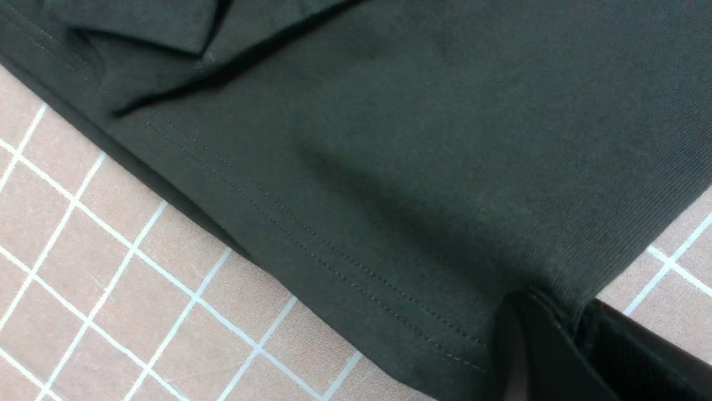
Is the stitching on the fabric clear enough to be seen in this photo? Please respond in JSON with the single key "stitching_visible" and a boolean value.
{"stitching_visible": true}
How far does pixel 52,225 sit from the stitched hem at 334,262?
0.158m.
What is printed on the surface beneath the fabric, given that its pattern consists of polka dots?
Pale crossing lines, not polka dots.
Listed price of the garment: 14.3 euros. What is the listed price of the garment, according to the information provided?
The listed price of the garment is 14.3 euros.
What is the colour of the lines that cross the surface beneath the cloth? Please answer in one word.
White
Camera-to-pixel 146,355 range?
0.257m.
